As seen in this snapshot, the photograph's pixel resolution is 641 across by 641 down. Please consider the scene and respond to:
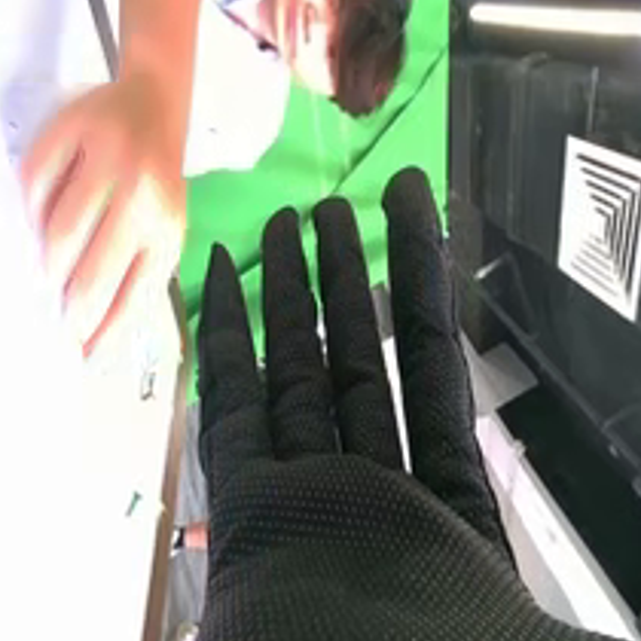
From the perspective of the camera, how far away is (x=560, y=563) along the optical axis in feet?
8.805

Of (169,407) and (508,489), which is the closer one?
(169,407)

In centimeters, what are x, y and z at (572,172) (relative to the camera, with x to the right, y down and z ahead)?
(159.6, -52.8, 212.1)

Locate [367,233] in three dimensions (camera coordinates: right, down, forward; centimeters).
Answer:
(23.1, -23.8, 167.5)

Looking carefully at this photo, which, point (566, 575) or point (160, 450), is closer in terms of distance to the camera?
point (160, 450)

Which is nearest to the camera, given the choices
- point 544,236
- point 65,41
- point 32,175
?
point 32,175

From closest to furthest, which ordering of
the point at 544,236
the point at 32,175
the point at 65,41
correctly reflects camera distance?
1. the point at 32,175
2. the point at 65,41
3. the point at 544,236

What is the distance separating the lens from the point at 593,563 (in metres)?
2.464

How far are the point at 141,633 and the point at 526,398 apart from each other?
3890 mm

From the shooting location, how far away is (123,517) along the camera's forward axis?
280 mm

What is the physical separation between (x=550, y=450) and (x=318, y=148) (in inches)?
111.53

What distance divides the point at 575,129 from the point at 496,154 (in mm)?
720

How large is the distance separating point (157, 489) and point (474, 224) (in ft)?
11.968

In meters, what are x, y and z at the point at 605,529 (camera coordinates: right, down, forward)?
(2.189, 0.903, 2.550)

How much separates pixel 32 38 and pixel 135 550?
0.238 metres

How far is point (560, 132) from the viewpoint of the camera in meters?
2.169

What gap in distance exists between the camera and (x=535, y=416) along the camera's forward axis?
3.297 m

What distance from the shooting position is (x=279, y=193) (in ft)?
5.003

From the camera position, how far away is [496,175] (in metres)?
2.800

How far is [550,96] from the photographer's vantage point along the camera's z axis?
85.83 inches

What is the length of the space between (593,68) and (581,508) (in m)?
1.930

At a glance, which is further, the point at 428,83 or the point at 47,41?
the point at 428,83

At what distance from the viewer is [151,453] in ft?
1.120
